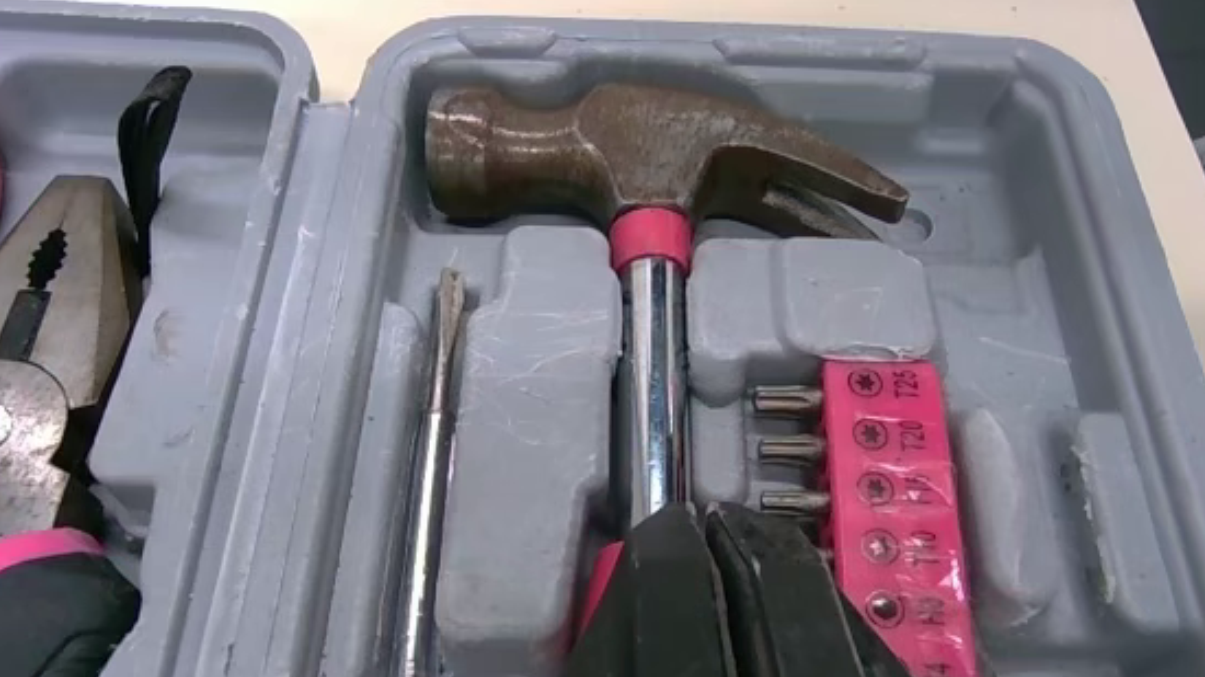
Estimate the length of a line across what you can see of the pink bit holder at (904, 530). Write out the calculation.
Actual size ≈ 1.7 cm
Edge pixels: (830, 540), (960, 523)
Size in pixels = √((960 − 830)² + (540 − 523)²) = 131 px
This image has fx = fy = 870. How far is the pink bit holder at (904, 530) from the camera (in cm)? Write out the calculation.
Distance from the camera = focal length × actual size ÷ size in pixels = 870 × 1.7 ÷ 131 = 11.3 cm
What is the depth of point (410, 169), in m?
0.13
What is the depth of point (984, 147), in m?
0.15
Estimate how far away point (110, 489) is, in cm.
10.9
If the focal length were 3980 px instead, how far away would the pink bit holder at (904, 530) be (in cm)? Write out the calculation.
Distance from the camera = focal length × actual size ÷ size in pixels = 3980 × 1.7 ÷ 131 = 51.6 cm
